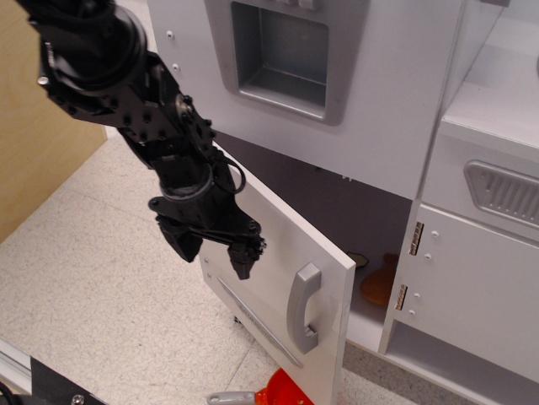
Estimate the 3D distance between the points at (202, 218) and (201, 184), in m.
0.033
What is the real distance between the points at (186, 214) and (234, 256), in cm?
5.0
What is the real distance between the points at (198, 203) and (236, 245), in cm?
5.1
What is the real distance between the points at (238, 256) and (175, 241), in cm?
6.6
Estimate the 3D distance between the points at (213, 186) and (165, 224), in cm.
6.9
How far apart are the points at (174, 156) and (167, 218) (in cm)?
10.0
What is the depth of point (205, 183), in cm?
36.8
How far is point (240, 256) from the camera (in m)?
0.402
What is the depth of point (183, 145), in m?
0.347
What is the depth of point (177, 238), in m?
0.434
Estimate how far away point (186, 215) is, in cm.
39.6
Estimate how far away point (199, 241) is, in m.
0.468
